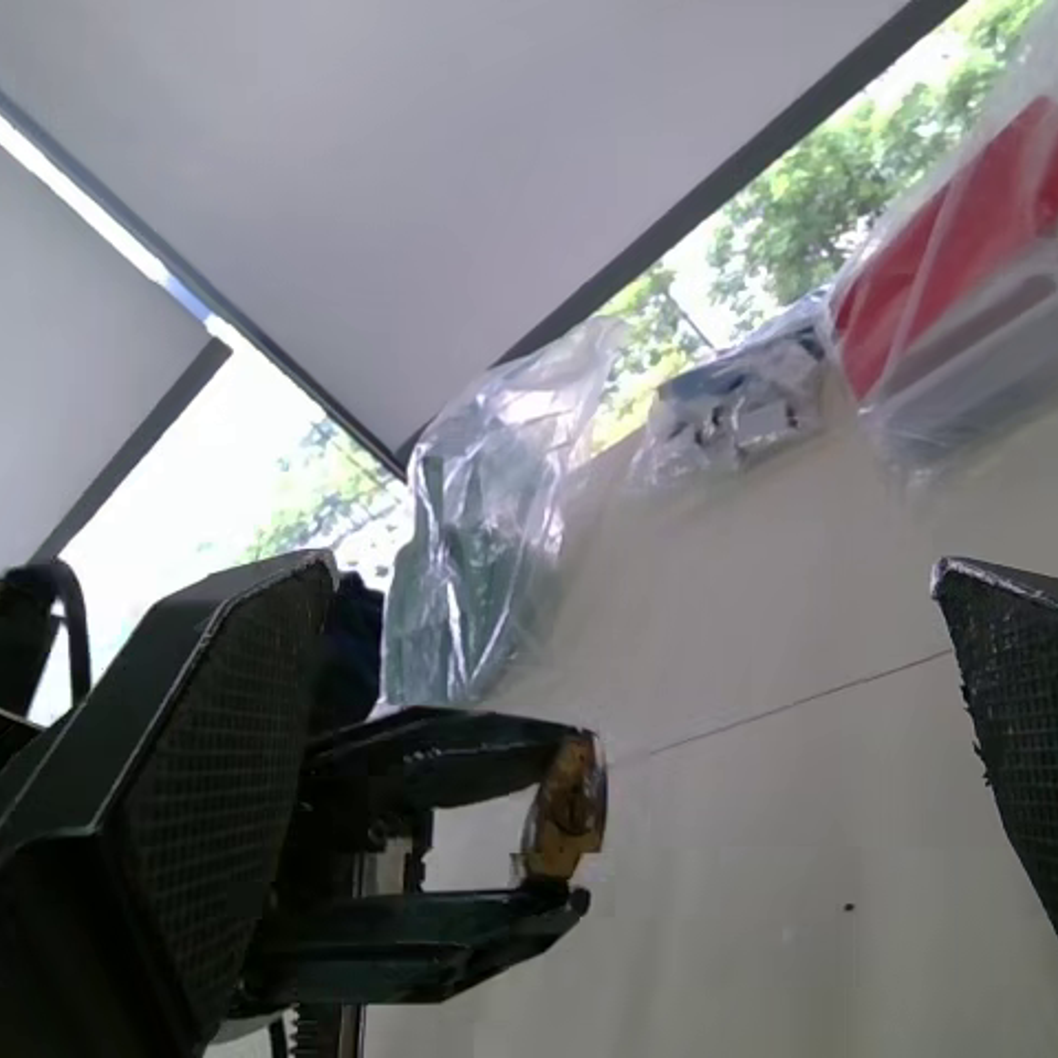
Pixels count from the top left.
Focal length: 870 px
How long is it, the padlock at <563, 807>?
It's about 2.8 cm long.

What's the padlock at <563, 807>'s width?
1.4 cm, roughly.

